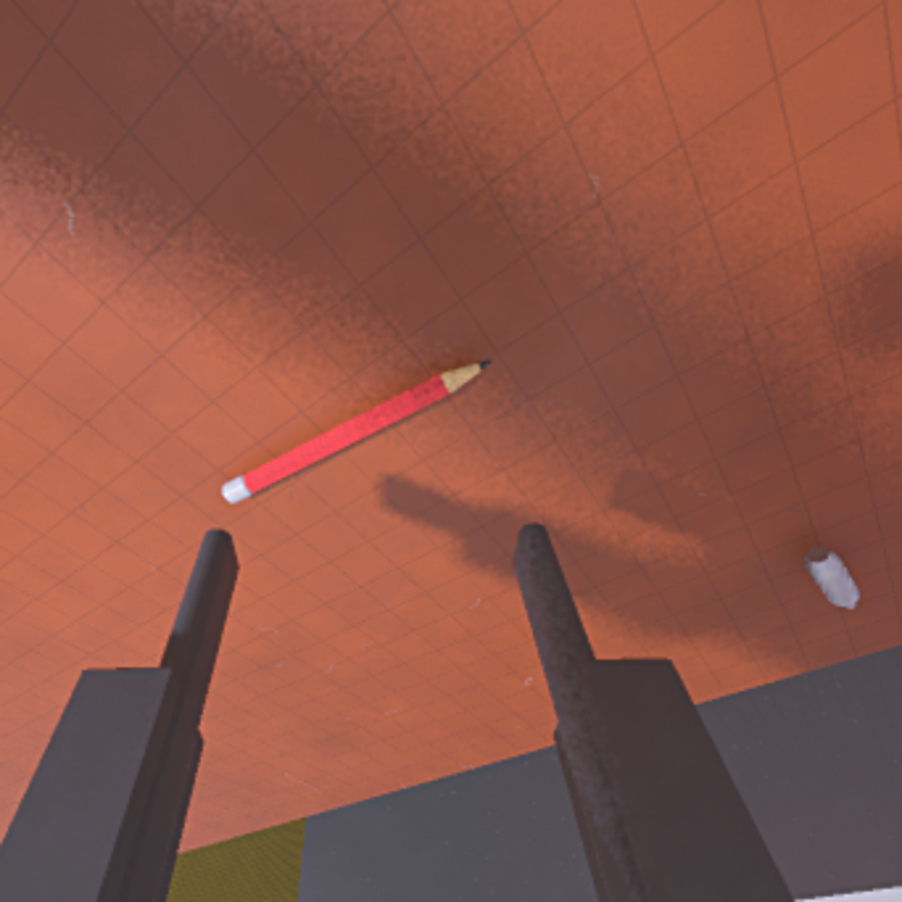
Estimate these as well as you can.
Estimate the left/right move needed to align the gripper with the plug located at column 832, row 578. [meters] 0.198 meters right
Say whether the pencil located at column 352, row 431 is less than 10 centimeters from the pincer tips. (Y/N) Y
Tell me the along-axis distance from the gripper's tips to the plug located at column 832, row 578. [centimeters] 4.1 centimeters
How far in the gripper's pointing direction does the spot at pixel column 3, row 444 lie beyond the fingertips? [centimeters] 6.0 centimeters
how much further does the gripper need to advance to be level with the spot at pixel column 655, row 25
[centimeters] 5.2 centimeters
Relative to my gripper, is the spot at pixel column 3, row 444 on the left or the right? Left
